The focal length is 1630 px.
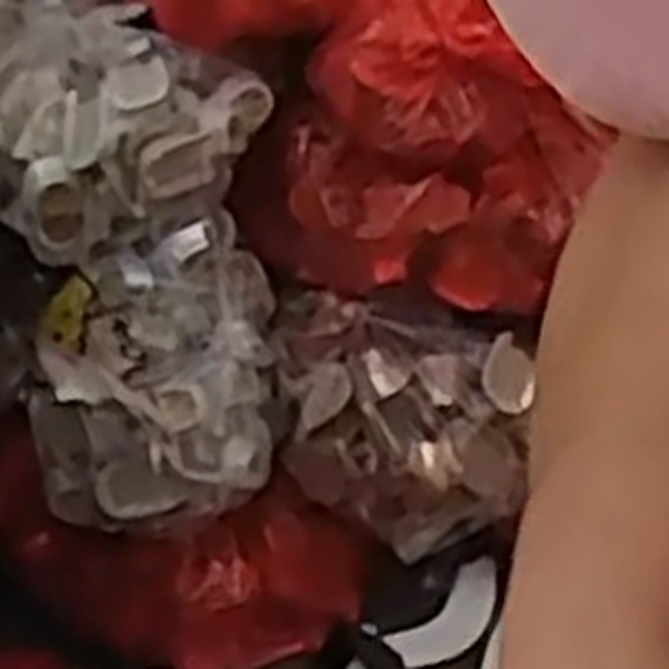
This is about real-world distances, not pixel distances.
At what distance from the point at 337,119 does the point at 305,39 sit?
0.062 meters

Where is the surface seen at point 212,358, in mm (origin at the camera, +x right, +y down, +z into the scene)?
(-84, 16, 1133)

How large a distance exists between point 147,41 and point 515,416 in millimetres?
366

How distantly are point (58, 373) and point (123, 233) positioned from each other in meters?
0.106

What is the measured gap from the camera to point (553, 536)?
26.8 cm

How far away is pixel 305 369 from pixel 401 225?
12.6 centimetres

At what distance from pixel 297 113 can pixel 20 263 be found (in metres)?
0.236

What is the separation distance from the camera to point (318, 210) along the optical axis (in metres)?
1.191

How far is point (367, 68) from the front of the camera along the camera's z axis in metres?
1.093

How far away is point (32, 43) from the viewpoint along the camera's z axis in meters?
1.126

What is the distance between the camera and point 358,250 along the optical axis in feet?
3.734

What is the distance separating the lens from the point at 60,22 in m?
1.118

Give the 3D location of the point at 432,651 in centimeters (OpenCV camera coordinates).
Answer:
(7.3, 23.3, 122.8)

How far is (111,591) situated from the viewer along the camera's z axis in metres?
1.187

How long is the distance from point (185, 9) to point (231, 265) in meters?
0.191

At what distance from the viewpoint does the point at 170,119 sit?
1086 millimetres

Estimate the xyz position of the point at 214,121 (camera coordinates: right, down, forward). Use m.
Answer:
(-0.082, -0.145, 1.107)

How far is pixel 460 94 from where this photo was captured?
109.1 cm

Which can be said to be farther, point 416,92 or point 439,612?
point 439,612
